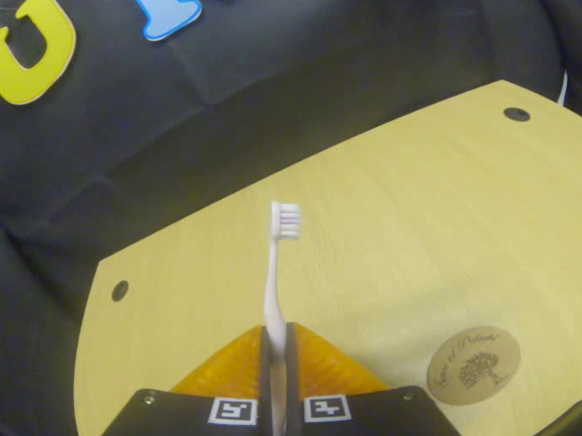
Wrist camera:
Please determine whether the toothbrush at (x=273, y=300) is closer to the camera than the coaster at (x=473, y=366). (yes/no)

yes

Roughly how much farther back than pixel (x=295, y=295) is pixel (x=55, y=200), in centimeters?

13.3 centimeters more distance.

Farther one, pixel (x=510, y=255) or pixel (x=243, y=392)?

I'd go with pixel (x=510, y=255).

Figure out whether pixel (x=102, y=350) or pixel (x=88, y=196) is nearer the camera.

Pixel (x=102, y=350) is in front.

